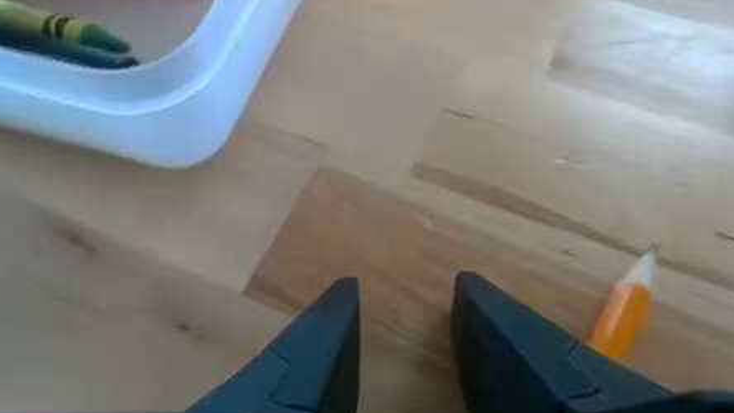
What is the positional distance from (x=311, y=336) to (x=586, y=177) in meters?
0.079

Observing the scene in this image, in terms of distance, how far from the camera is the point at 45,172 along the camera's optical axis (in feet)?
0.416

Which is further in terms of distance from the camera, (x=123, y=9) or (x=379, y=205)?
(x=123, y=9)

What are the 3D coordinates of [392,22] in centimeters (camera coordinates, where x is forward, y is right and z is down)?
(15.3, 0.7, -5.2)

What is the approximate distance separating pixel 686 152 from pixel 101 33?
0.147 metres

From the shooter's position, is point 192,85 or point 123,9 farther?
point 123,9

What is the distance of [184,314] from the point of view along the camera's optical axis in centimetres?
10.7

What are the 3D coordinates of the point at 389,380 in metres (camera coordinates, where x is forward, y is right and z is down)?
(0.100, 0.004, 0.032)

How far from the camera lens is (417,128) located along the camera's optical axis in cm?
13.2

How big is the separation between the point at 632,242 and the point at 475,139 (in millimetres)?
41

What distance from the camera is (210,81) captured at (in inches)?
4.46

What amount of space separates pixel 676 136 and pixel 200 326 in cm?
11.7

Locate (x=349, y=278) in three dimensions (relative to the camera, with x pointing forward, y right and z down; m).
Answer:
(0.105, -0.003, 0.014)

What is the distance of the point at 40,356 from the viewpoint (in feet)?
0.337

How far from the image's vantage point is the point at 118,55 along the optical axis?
13.5 cm

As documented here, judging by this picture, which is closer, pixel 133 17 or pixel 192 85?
pixel 192 85

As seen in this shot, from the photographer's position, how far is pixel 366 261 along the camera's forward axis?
0.371 ft

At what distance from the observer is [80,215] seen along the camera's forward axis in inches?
4.72

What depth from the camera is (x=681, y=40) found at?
14.8cm

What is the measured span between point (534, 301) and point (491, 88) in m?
0.058

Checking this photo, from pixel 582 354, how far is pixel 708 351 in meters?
0.050
